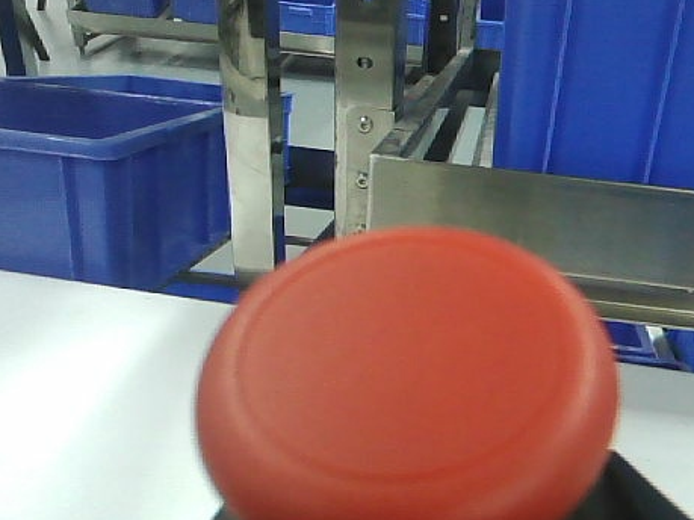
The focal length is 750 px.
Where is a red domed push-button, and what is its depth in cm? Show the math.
Position in the image: (407, 399)
Opposite edges: (200, 430), (616, 378)
Apparent size = √((616 - 200)² + (430 - 378)²) = 419 px
Actual size ≈ 4.2 cm
Depth = focal length · actual size / apparent size = 750 · 4.2 / 419 = 7.5 cm
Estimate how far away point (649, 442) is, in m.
0.543
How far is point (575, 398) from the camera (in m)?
0.073
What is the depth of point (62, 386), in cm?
54.6
